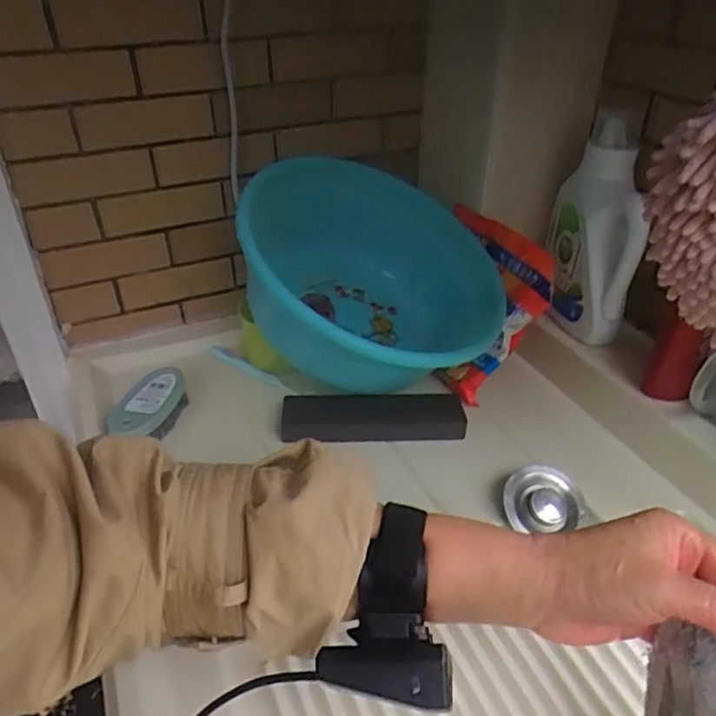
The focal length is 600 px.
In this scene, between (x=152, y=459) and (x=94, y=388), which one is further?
(x=94, y=388)

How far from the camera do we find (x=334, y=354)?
2.002 ft

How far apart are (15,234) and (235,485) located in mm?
525

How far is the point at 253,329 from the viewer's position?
777 millimetres

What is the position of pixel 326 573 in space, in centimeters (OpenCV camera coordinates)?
(-1.6, 10.6, 29.7)

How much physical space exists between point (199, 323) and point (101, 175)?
0.754ft

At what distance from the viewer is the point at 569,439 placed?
0.64 m

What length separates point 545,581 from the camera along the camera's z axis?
30.7 cm

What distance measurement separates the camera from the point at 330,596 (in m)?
0.30

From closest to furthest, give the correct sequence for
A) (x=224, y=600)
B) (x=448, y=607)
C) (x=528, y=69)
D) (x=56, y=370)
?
(x=224, y=600) → (x=448, y=607) → (x=528, y=69) → (x=56, y=370)

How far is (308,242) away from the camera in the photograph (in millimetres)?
761

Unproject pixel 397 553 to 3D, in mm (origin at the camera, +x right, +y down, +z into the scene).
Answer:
(20, 101, 313)

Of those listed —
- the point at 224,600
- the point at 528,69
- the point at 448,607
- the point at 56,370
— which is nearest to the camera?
the point at 224,600

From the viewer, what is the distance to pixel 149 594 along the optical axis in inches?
11.25

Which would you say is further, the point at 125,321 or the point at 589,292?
the point at 125,321

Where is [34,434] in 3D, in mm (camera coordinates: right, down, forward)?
(-156, 37, 292)

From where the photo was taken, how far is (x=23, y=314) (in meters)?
0.73

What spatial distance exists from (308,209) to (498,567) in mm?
533

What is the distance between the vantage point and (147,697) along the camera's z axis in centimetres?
44.6

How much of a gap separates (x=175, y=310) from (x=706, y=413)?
0.64m

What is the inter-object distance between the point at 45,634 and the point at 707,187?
0.38m

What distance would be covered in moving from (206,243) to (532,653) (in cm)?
56.8
